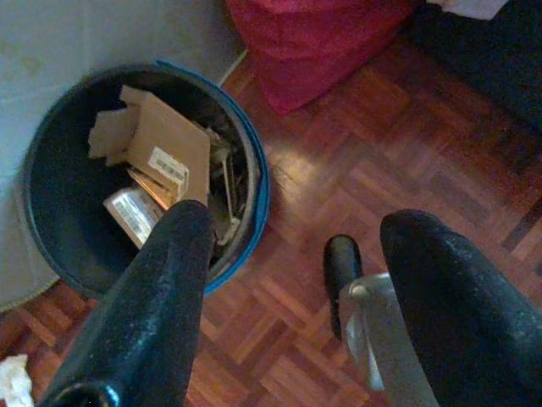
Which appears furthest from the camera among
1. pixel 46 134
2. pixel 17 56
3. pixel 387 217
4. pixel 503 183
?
pixel 503 183

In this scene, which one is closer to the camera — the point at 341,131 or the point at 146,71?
the point at 146,71

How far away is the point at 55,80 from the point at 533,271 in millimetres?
795

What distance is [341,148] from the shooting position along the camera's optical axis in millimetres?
654

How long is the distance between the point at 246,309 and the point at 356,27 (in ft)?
1.69

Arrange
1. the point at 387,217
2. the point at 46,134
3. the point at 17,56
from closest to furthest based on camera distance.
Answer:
1. the point at 387,217
2. the point at 17,56
3. the point at 46,134

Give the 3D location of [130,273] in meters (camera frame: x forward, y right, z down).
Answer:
(0.066, -0.027, 0.013)

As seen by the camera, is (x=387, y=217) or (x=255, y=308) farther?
(x=255, y=308)

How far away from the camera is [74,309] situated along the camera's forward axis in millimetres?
685

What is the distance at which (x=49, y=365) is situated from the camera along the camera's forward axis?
683mm

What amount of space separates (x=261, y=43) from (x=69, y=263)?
38.4cm

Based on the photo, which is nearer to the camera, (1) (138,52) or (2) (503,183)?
(1) (138,52)

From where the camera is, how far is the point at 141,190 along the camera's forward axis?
1.755 ft

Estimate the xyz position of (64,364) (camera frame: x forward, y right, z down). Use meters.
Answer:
(0.053, -0.032, 0.025)

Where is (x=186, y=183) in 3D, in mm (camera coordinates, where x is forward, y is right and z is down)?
(540, -135, -32)

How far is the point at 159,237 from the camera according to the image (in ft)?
0.25

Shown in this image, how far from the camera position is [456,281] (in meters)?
0.07

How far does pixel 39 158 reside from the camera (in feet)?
1.36

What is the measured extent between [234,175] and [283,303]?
0.900ft

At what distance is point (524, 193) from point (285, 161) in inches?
17.44

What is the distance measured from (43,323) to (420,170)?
80.3 centimetres

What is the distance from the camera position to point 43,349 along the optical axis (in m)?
0.69

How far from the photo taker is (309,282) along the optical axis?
643mm
